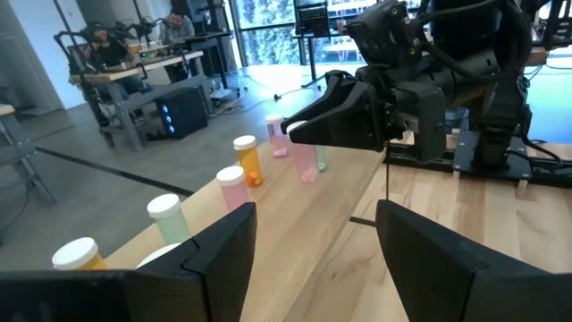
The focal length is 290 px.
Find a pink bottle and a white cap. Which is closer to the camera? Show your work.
Pink bottle: at (231, 174), depth ≈ 28.2 cm
White cap: at (76, 253), depth ≈ 20.5 cm
Compare the depths: 20.5 < 28.2
Closer: white cap
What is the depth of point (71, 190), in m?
2.509
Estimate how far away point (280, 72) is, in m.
5.131
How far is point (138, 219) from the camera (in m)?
2.000
